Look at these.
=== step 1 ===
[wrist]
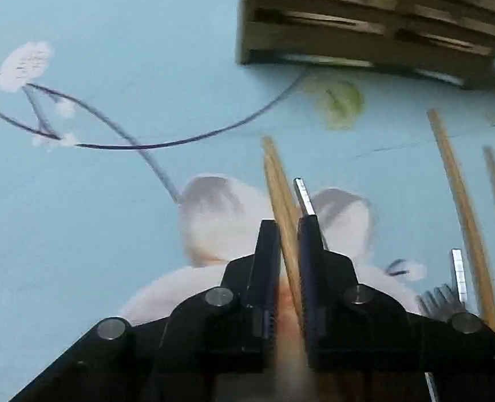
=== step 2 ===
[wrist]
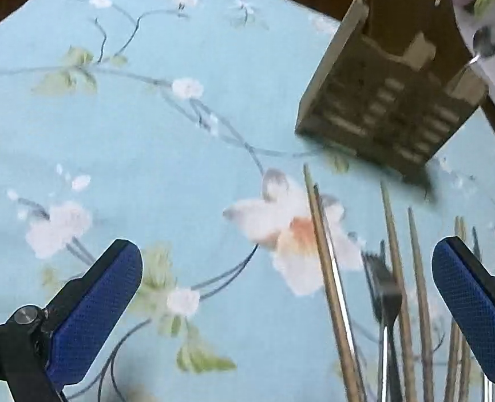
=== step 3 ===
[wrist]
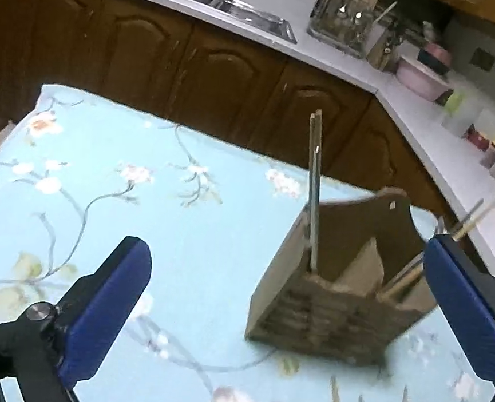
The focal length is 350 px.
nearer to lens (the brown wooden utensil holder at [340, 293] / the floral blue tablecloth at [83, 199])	brown wooden utensil holder
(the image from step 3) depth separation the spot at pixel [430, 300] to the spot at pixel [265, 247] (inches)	6.3
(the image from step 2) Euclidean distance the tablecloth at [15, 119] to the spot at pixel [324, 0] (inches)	48.8
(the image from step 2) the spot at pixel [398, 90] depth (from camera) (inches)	10.9
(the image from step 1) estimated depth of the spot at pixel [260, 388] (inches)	4.5
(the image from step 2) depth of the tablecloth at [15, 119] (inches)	8.8
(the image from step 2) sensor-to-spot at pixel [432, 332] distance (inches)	9.9
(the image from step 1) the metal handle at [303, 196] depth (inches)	5.5
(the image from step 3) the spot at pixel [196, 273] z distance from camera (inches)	15.0
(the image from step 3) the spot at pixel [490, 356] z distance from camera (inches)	2.5
